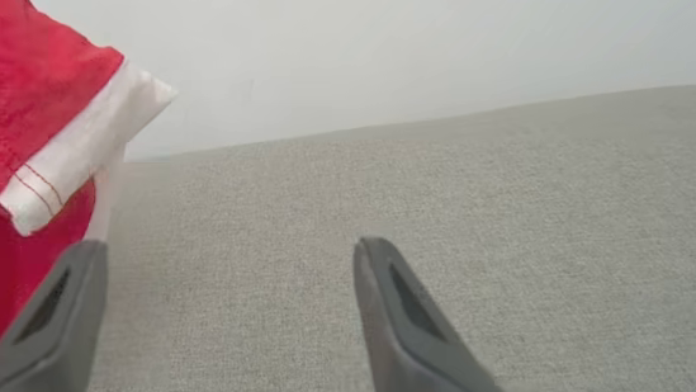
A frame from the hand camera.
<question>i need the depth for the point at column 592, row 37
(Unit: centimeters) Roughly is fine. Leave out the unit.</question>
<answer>65</answer>
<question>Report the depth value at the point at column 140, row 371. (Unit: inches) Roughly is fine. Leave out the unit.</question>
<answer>11</answer>
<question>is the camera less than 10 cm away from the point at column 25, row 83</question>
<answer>Nope</answer>
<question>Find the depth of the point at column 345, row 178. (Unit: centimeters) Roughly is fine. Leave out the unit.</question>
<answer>42</answer>
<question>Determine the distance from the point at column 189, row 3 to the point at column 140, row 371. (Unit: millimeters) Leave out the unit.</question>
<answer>420</answer>
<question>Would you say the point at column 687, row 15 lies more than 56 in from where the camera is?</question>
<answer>Nope</answer>
